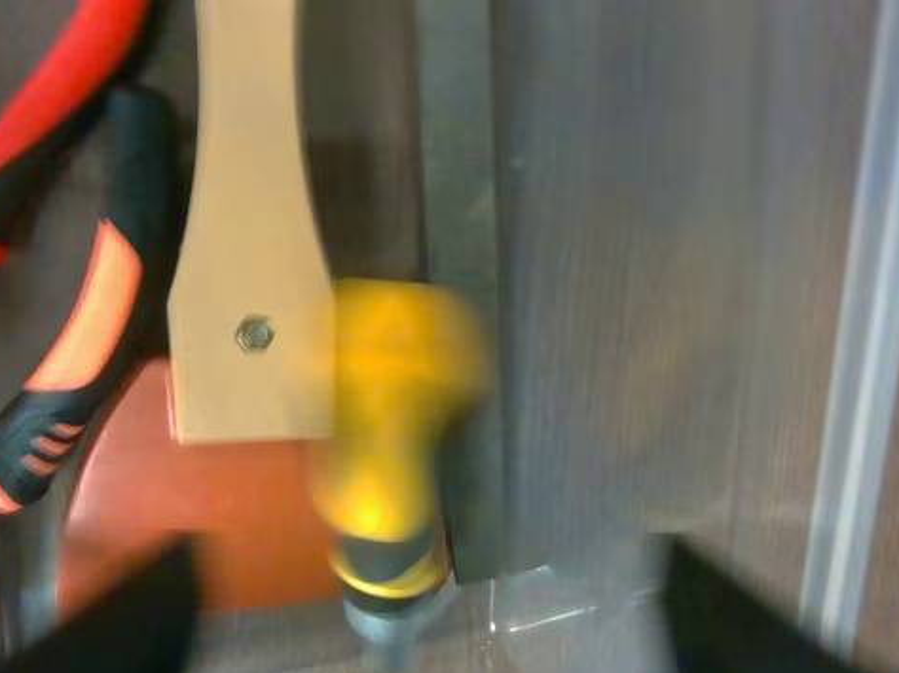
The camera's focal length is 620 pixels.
Are the gripper and the pliers at x=14, y=152 aligned to within 4 centimeters? Answer yes or no.
no

How far ahead of the fingertips, along the approach axis, is the pliers at x=14, y=152, in cm? A rough figure will do. Number only.
5

What is the current distance between the fingertips and the red-and-black handle at x=10, y=463, in cm? A rough figure will do. Number only.
9

